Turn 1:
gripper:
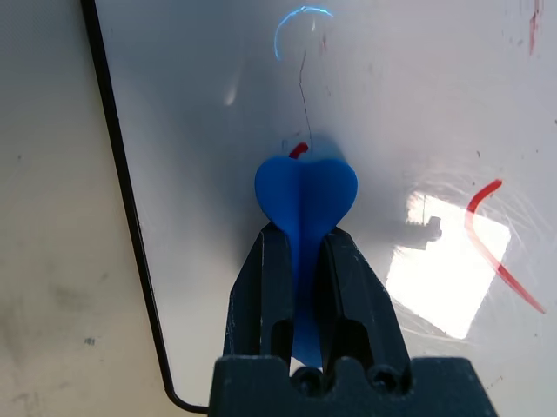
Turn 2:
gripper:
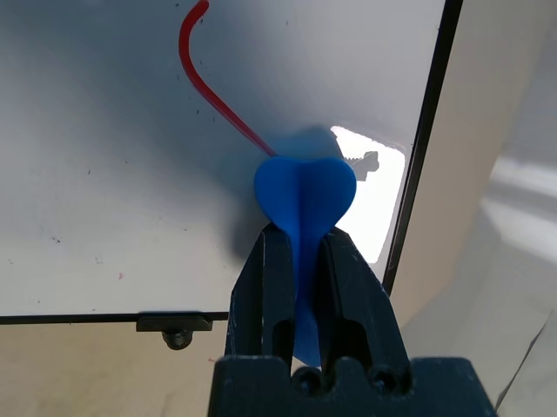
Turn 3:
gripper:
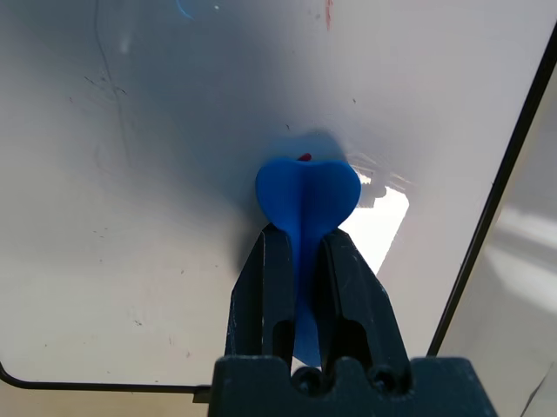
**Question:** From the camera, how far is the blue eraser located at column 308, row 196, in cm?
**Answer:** 10.9

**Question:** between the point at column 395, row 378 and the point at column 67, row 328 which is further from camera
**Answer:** point at column 67, row 328

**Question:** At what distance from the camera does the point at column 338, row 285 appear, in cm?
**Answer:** 8.9

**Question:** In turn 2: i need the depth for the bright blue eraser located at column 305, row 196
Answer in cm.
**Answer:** 11.1

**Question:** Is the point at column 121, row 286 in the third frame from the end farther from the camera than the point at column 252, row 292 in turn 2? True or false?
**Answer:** True.

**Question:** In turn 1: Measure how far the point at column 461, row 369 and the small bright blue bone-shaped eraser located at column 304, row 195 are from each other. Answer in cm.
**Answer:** 6.4

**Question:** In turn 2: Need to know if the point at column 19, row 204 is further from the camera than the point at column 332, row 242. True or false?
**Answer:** True.

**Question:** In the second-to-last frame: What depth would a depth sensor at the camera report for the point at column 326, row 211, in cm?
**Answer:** 10.9

